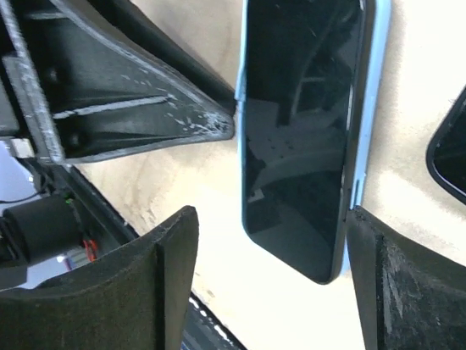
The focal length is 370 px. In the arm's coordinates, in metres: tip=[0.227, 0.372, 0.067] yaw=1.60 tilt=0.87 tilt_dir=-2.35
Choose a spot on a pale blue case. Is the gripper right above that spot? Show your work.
Pale blue case: at (382, 8)
Spot straight below the gripper: (323, 188)
Offset right in the picture ≈ 0.021 m
Offset up in the picture ≈ 0.079 m
Picture right, in the arm's axes = (cos(yaw), sin(yaw)) = (cos(1.60), sin(1.60)) = (-0.029, 1.000)
Picture up, in the arm's axes = (-sin(yaw), cos(yaw)) = (-1.000, -0.029)
Move = offset right · picture right + offset up · picture up = 0.021 · (-0.029, 1.000) + 0.079 · (-1.000, -0.029) = (-0.080, 0.019) m
Goal = tip + move = (0.227, 0.372) + (-0.080, 0.019) = (0.147, 0.391) m
Length of the move = √((-0.080)² + 0.019²) = 0.082 m
Lined up (within 0.02 m)? 0.082 ≥ 0.02, so no
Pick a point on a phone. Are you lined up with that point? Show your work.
Phone: at (315, 23)
Spot straight below the gripper: (323, 188)
Offset right in the picture ≈ -0.006 m
Offset up in the picture ≈ 0.074 m
Picture right, in the arm's axes = (cos(yaw), sin(yaw)) = (cos(1.60), sin(1.60)) = (-0.029, 1.000)
Picture up, in the arm's axes = (-sin(yaw), cos(yaw)) = (-1.000, -0.029)
Move = offset right · picture right + offset up · picture up = -0.006 · (-0.029, 1.000) + 0.074 · (-1.000, -0.029) = (-0.074, -0.008) m
Goal = tip + move = (0.227, 0.372) + (-0.074, -0.008) = (0.153, 0.364) m
Length of the move = √((-0.074)² + (-0.008)²) = 0.074 m
Lined up (within 0.02 m)? 0.074 ≥ 0.02, so no
